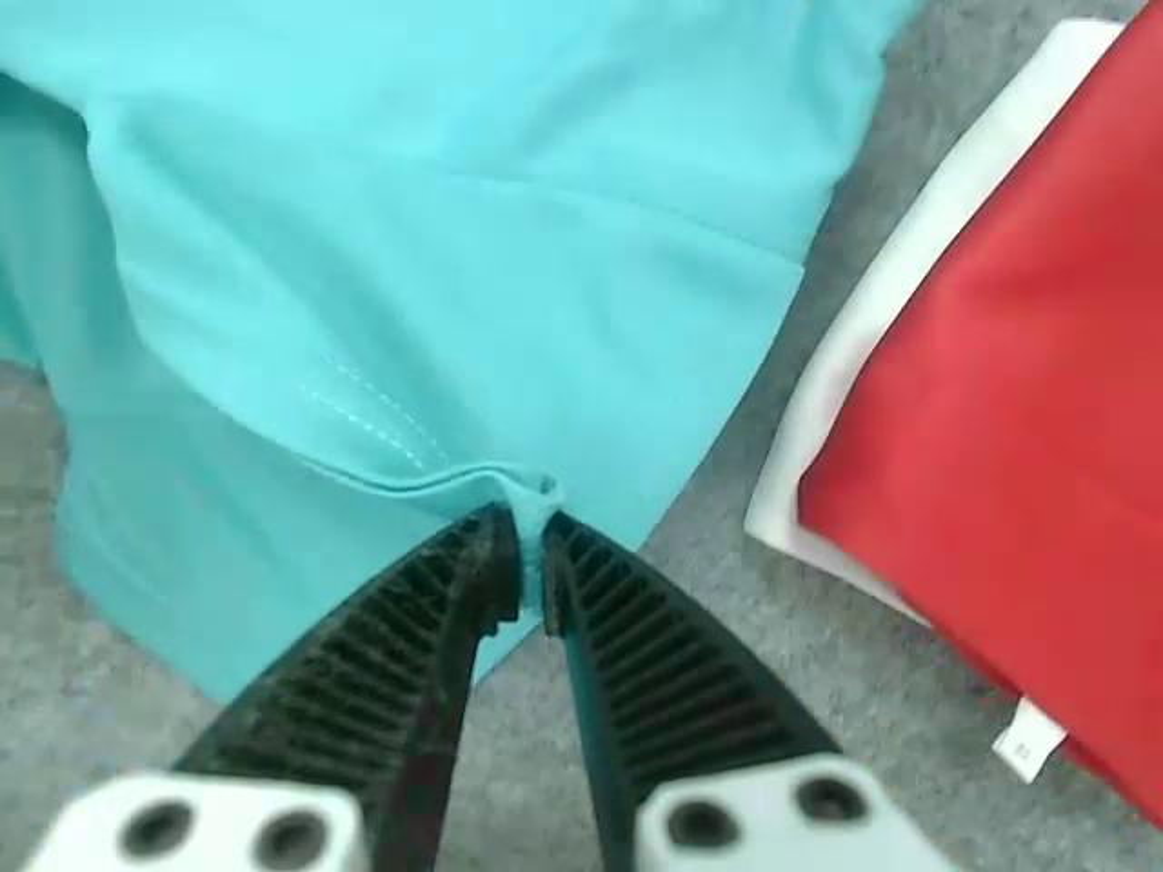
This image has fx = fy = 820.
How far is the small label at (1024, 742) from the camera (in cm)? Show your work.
Real size ≈ 1.4 cm
Edges: (1008, 764), (1046, 715)
Size in the image = √((1046 - 1008)² + (764 - 715)²) = 62 px
Distance from the camera = focal length · real size / size in the image = 820 · 1.4 / 62 = 18.5 cm
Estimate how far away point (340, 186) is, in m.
0.18
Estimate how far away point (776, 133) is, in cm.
18.5
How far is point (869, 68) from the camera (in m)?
0.18
